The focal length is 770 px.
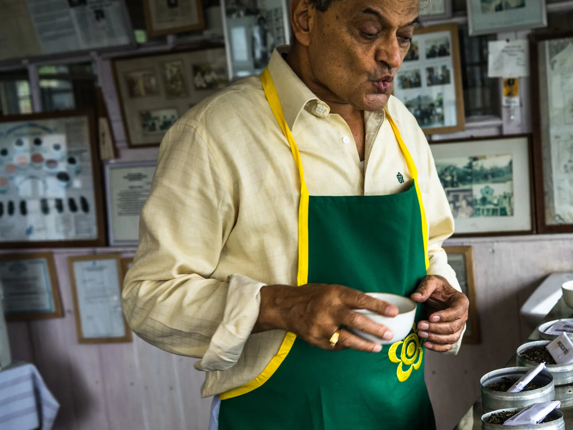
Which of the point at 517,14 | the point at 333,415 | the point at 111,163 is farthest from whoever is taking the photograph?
the point at 111,163

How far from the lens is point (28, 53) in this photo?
347cm

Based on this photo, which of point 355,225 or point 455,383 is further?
point 455,383

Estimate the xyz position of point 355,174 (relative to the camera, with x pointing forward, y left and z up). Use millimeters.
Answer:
(1636, -147, 86)

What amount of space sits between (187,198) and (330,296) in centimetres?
37

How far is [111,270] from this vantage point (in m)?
3.46

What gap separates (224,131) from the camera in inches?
60.7

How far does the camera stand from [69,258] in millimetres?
3521

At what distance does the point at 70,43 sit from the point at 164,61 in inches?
17.6

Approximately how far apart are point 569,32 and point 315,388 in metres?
1.72

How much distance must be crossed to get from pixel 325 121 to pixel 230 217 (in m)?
0.29

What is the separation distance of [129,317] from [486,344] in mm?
1768

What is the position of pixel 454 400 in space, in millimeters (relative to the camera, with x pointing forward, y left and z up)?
(2986, -663, -735)

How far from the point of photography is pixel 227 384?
1.58 meters

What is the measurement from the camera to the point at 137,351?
349cm

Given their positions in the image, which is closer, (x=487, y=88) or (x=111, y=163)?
(x=487, y=88)

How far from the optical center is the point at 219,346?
137cm

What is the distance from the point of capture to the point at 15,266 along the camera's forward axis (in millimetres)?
3636

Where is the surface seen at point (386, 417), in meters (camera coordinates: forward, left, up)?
(1.61, -0.21, -0.43)

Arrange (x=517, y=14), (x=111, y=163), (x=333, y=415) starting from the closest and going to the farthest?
(x=333, y=415) → (x=517, y=14) → (x=111, y=163)

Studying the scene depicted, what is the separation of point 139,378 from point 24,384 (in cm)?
48

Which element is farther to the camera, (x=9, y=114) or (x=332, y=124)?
(x=9, y=114)

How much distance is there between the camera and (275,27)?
9.75 feet
